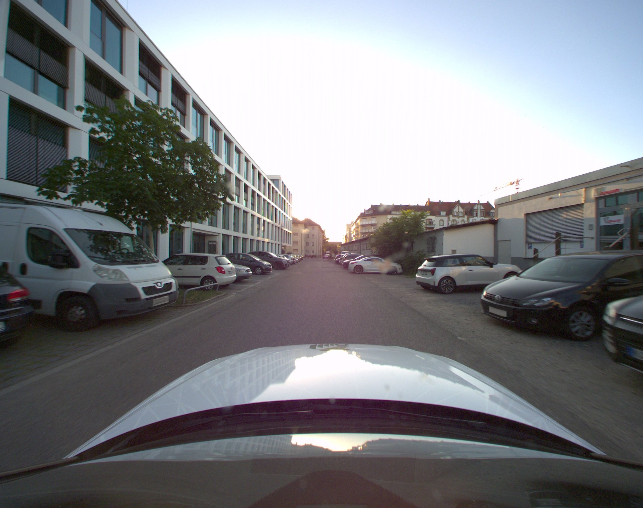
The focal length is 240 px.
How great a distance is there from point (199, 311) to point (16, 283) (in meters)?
3.23

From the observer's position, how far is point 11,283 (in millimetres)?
3485

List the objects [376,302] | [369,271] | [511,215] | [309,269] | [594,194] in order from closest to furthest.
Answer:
[376,302] < [594,194] < [511,215] < [369,271] < [309,269]

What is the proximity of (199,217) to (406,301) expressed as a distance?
8.08m

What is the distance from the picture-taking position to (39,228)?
4869 millimetres

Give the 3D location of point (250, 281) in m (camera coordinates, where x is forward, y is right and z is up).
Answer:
(13.13, -4.13, -1.55)

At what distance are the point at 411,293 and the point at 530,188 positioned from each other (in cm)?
1084

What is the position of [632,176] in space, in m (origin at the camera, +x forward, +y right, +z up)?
(9.35, 11.94, 2.90)

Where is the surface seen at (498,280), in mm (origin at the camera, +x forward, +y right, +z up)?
(5638, 4029, -656)

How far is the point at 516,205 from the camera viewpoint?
14.5m

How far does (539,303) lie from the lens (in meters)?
4.37

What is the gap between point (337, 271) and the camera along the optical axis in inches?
779

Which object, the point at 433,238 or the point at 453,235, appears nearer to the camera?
the point at 453,235

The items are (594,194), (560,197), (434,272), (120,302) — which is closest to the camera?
(120,302)

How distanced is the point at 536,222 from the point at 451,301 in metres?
10.2

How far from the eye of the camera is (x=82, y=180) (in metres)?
6.04

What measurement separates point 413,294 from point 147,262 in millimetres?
8187

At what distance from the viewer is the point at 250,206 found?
32.4m

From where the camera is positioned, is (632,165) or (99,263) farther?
(632,165)

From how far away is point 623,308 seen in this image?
269cm

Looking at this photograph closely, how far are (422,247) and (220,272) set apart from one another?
14.7 meters

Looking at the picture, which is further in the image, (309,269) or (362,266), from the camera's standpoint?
(309,269)

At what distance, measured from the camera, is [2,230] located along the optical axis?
188 inches
